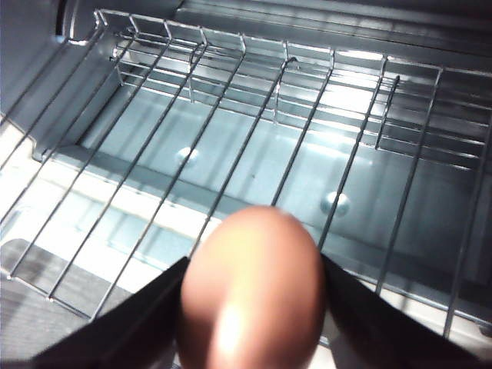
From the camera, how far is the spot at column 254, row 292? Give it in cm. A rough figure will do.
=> Somewhere near 8 centimetres.
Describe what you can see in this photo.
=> A metal wire rack with long, thin bars stretches across the view, with smooth grey-blue surfaces behind and below it. In the foreground is a blurry, rounded, orange-brown object with dark shapes on either side of it.
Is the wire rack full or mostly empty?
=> The part of the rack in view is mostly empty.
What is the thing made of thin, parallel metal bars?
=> It is a wire rack.
